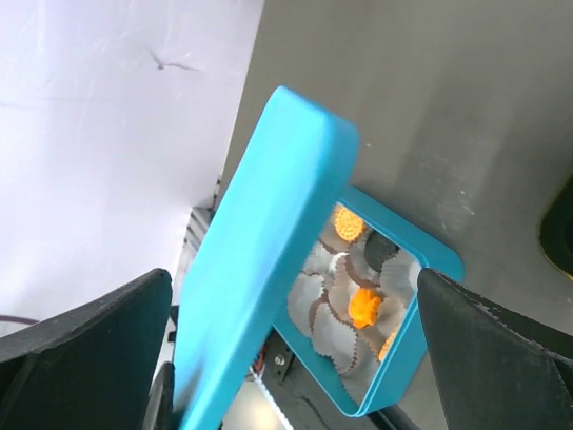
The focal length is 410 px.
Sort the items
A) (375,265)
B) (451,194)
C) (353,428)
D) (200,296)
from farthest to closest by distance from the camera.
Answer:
(353,428) → (375,265) → (451,194) → (200,296)

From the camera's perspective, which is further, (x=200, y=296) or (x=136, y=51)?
(x=136, y=51)

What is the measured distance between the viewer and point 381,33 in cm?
44.8

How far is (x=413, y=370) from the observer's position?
39.7cm

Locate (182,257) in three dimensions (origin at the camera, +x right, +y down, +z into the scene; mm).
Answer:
(-217, 90, 875)

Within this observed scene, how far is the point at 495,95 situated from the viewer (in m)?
0.342

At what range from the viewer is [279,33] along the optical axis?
2.010ft

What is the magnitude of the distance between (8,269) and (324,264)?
578 mm

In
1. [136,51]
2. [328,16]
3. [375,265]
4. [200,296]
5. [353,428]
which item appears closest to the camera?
[200,296]

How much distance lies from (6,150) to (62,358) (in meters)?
0.693

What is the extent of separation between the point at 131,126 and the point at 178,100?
0.094 metres

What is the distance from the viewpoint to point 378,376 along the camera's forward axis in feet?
1.208

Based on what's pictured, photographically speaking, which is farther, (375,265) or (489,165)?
(375,265)

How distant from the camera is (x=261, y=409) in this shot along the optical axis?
0.618m

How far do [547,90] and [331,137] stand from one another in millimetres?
256

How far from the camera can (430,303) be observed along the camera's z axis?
0.434ft

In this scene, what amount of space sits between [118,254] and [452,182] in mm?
660

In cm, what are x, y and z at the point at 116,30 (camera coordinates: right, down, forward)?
(-26.2, -28.5, 64.6)

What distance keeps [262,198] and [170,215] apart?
26.46 inches

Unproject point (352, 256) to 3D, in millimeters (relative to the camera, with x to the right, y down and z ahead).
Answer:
(72, 45, 445)

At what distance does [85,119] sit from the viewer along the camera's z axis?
0.681m

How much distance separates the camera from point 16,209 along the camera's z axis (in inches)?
27.06

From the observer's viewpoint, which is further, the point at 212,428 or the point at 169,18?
the point at 169,18
